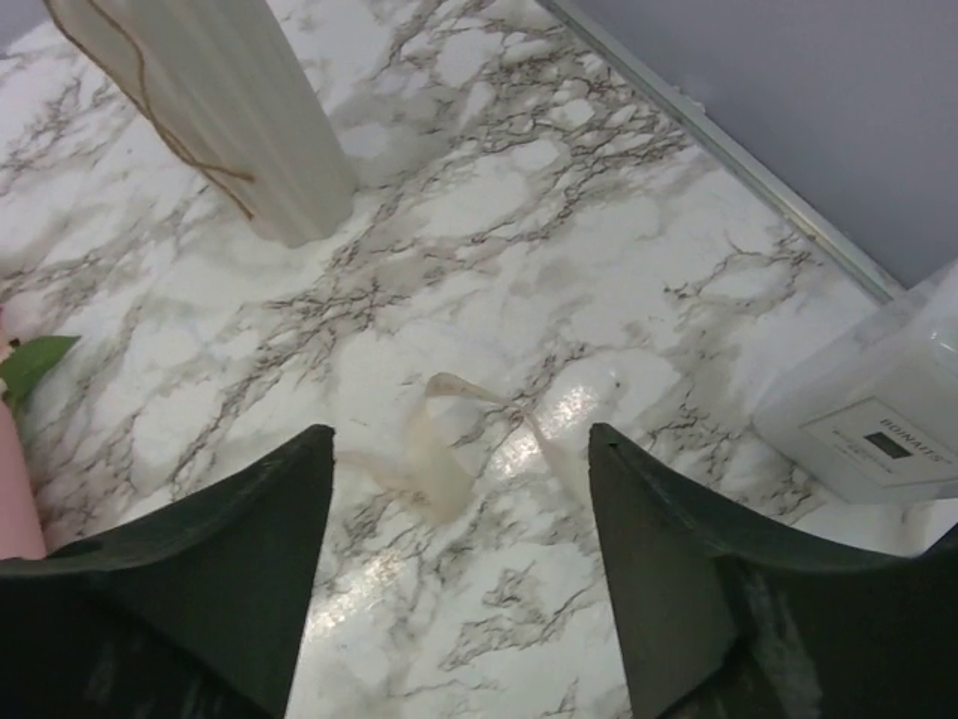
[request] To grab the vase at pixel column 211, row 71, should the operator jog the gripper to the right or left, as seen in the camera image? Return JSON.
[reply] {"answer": "left"}
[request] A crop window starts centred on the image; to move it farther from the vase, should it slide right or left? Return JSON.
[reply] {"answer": "right"}
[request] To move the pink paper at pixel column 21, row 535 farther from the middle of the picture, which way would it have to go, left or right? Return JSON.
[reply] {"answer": "left"}
